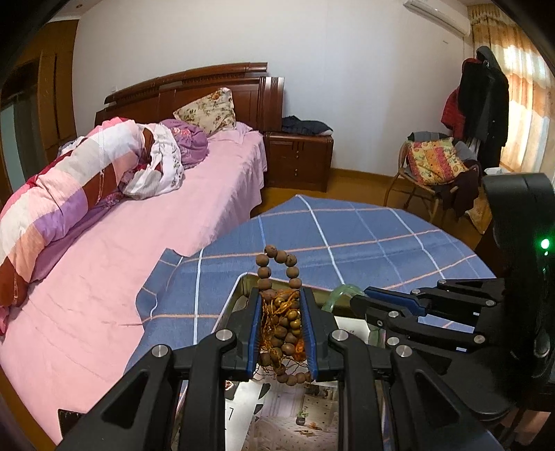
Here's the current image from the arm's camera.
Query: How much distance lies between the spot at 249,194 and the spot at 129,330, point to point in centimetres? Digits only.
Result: 86.7
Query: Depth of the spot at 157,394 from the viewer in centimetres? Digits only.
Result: 4.3
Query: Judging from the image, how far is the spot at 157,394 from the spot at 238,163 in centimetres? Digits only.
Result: 107.8
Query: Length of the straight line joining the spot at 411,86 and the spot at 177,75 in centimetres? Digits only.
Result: 219.3
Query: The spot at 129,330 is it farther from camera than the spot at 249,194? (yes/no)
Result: No
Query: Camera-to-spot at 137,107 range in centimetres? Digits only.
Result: 139.8
